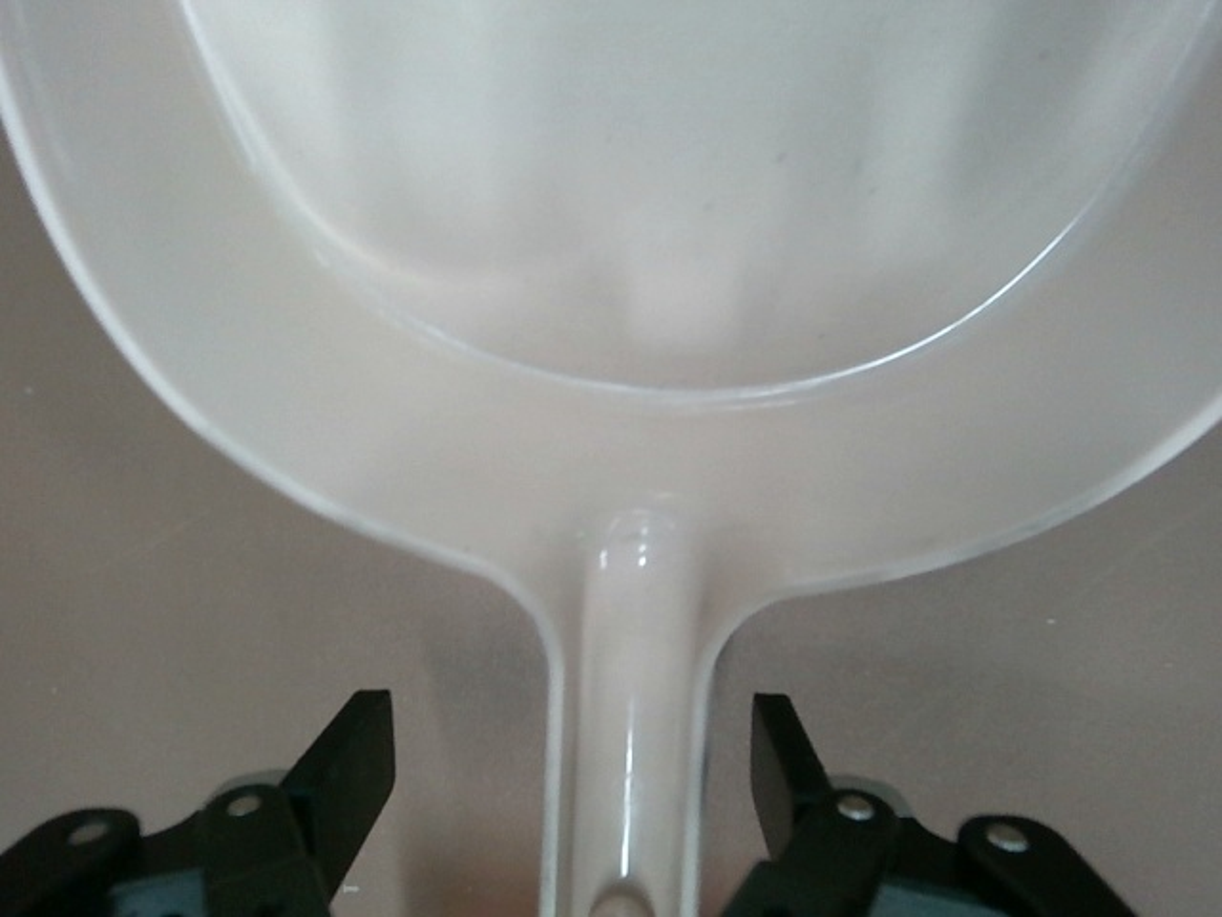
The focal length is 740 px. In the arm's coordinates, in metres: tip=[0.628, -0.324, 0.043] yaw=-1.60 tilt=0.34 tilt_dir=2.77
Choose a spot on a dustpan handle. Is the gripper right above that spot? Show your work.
Dustpan handle: at (621, 746)
Spot straight below the gripper: (570, 746)
Error right in the picture: about 0.015 m
Error up in the picture: about 0.026 m
Picture right, in the arm's axes = (cos(yaw), sin(yaw)) = (cos(-1.60), sin(-1.60)) = (-0.029, -1.000)
Picture up, in the arm's axes = (-sin(yaw), cos(yaw)) = (1.000, -0.029)
Move = error right * picture right + error up * picture up = 0.015 * (-0.029, -1.000) + 0.026 * (1.000, -0.029) = (0.026, -0.016) m
Target = tip + move = (0.628, -0.324) + (0.026, -0.016) = (0.654, -0.340) m
Length of the move = sqrt(0.026^2 + (-0.016)^2) = 0.031 m
Lined up (within 0.02 m)? 0.031 >= 0.02, so no
